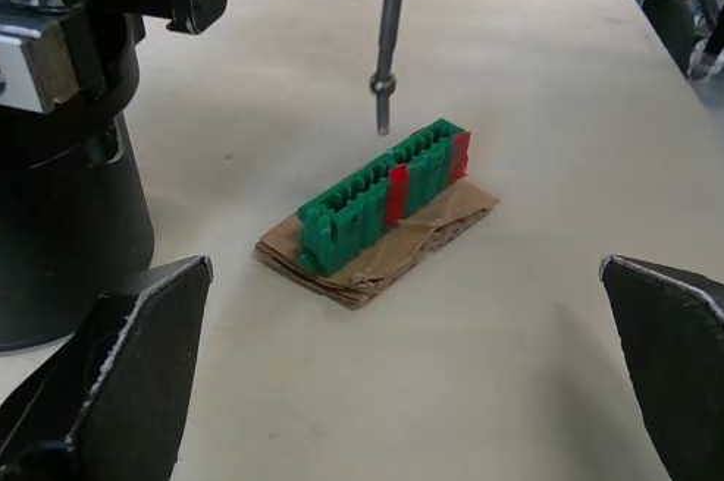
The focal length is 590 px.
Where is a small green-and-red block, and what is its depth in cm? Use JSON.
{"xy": [344, 219], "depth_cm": 11.7}
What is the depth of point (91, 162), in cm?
9.8
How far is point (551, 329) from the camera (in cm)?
11.8
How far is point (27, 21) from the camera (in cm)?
6.6
